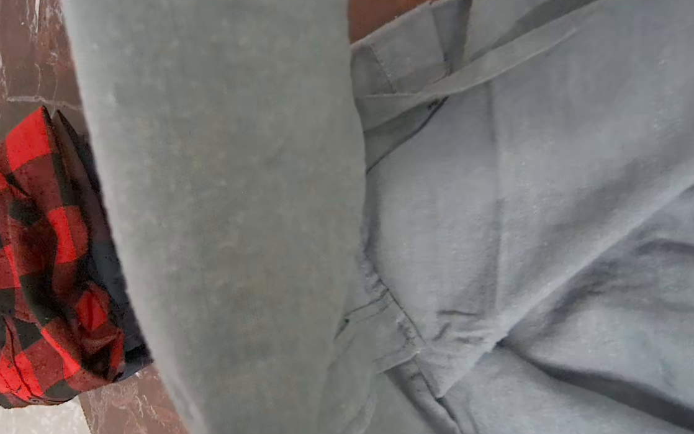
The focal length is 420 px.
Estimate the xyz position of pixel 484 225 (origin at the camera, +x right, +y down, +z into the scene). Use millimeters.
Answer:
(50, 4, 177)

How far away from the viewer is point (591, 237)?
0.540ft

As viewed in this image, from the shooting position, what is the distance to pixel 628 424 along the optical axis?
0.567ft

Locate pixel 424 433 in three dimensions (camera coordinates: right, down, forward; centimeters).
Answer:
(3.2, 8.8, 18.5)

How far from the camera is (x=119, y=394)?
378 millimetres

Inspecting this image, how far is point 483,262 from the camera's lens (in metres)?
0.178

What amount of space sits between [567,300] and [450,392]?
5.7 cm

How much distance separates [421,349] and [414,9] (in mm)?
136

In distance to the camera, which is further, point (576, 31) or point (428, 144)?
point (428, 144)

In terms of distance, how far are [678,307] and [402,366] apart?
0.094m

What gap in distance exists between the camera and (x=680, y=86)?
0.154 m

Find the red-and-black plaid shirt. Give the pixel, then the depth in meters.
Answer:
(22, 265), 0.254 meters

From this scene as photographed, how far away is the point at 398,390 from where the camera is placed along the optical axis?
0.187 m

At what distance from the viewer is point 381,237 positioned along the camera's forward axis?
19.0 cm

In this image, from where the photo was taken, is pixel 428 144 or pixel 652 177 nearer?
pixel 652 177

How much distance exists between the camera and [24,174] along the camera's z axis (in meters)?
0.280

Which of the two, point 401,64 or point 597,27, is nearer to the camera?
point 597,27
